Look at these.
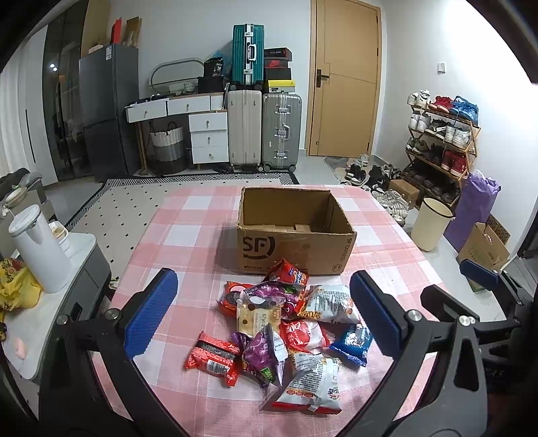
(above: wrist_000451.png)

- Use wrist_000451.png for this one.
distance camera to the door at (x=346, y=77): 201 cm
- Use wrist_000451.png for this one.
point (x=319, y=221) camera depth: 52 cm
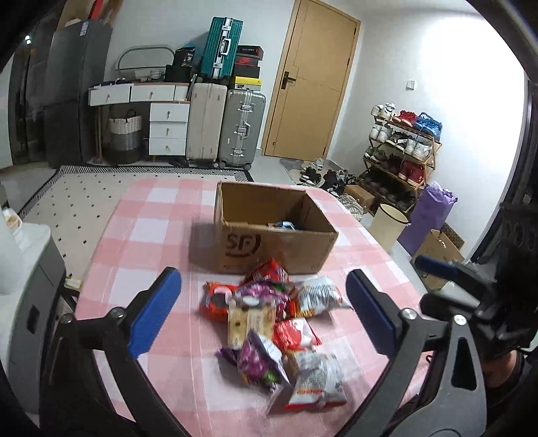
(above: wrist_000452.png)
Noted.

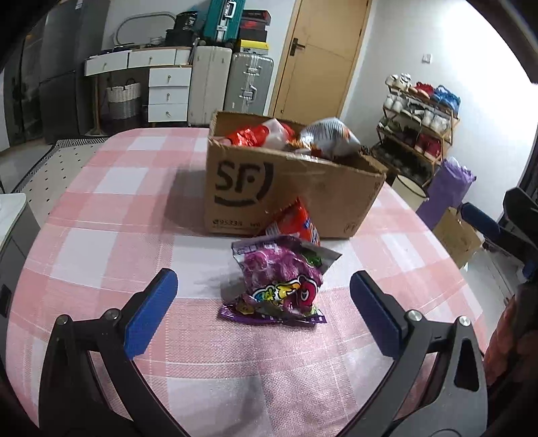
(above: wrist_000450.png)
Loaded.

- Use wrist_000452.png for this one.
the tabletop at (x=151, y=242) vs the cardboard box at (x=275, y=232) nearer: The cardboard box
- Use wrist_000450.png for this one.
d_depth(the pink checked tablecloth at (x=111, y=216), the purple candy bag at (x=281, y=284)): 6 cm
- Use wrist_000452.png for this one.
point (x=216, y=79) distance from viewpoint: 158 cm
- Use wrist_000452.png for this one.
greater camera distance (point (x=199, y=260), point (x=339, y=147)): Point (x=339, y=147)
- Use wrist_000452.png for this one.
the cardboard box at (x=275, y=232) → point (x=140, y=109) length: 205 cm
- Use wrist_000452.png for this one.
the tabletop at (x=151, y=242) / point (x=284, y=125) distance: 242 cm
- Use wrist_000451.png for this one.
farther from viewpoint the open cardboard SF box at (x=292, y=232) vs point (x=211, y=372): The open cardboard SF box at (x=292, y=232)
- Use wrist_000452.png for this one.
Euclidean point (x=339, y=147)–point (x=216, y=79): 186 cm
